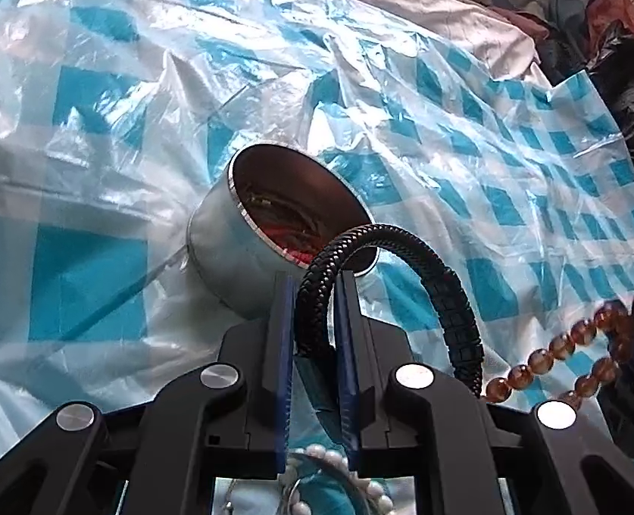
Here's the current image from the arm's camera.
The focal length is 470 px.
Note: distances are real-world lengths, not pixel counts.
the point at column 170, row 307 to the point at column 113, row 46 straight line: 18 centimetres
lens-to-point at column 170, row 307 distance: 22 centimetres
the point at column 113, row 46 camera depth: 27 centimetres
